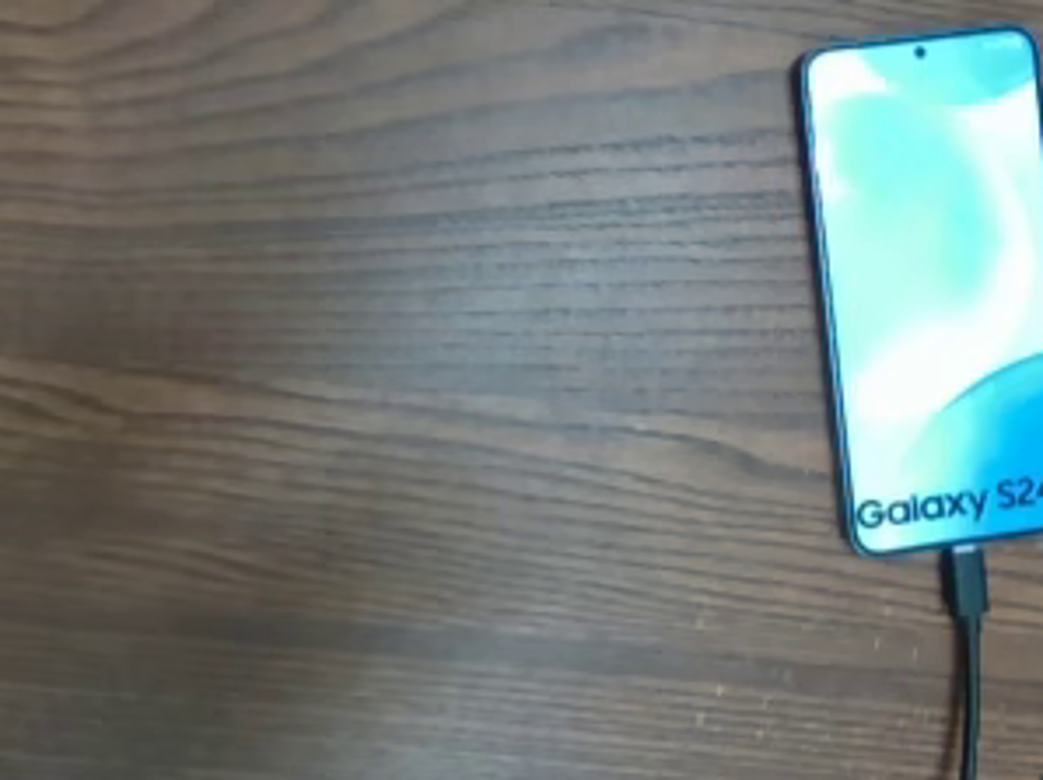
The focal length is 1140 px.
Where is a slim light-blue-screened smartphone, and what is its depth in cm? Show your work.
Position in the image: (922, 106)
Edges: (915, 40), (968, 541)
Apparent size = √((968 - 915)² + (541 - 40)²) = 504 px
Actual size ≈ 15.5 cm
Distance from the camera = focal length · actual size / apparent size = 1140 · 15.5 / 504 = 35.1 cm
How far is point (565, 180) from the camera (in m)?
0.346
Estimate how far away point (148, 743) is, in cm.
34.8
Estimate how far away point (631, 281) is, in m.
0.350
